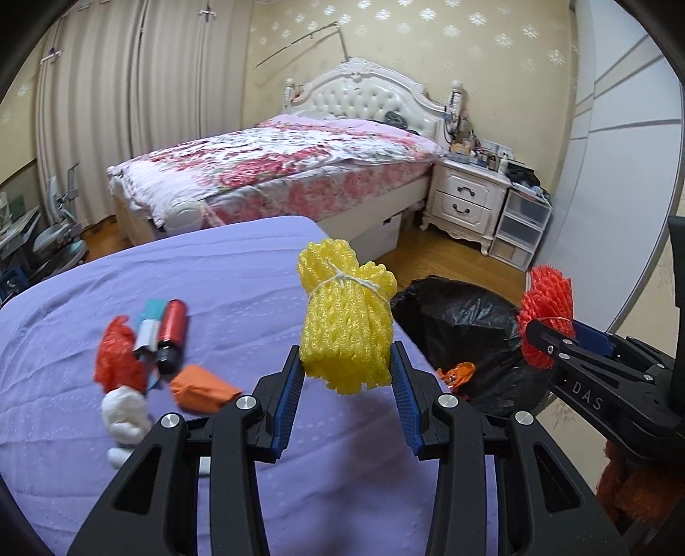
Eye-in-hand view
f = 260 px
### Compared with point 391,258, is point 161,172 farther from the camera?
Nope

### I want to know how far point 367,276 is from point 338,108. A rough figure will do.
2588 mm

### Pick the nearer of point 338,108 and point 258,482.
Point 258,482

